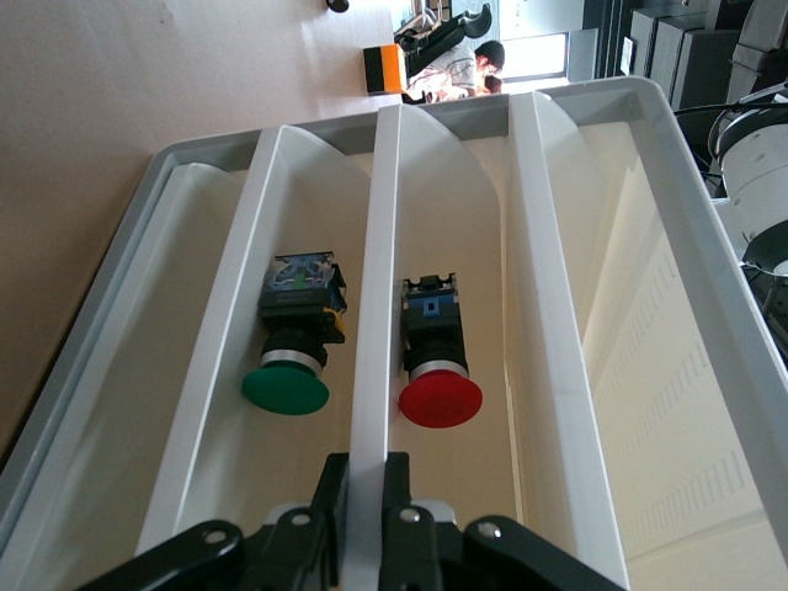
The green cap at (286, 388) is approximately 3.5cm in width.
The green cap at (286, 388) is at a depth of 20.9cm.
